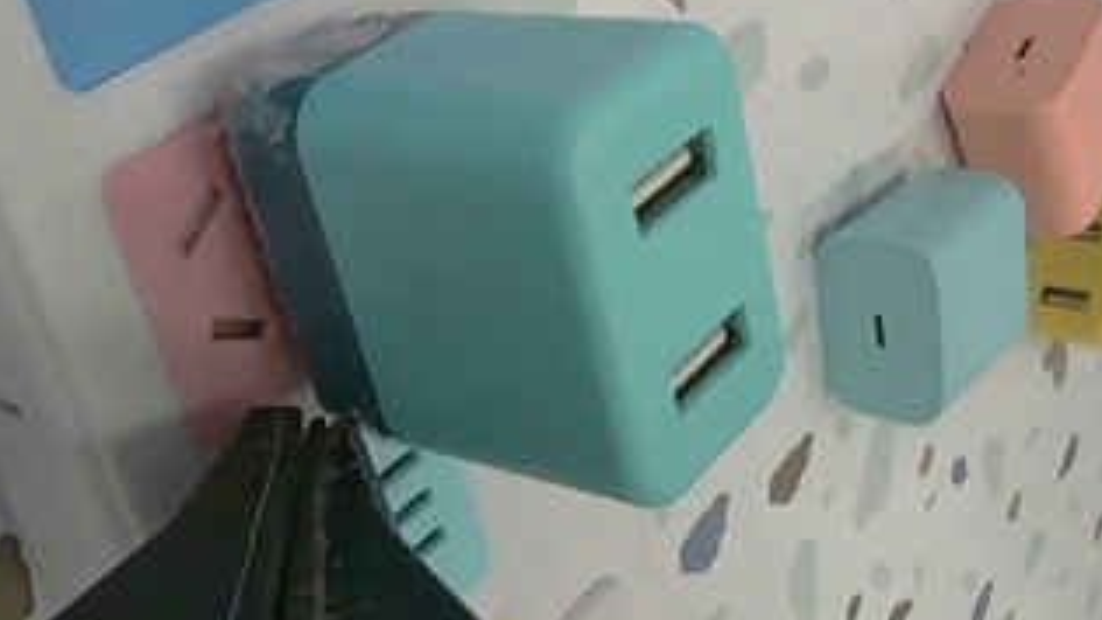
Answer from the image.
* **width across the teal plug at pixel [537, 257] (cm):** 4.0
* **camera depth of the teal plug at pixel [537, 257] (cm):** 11.3
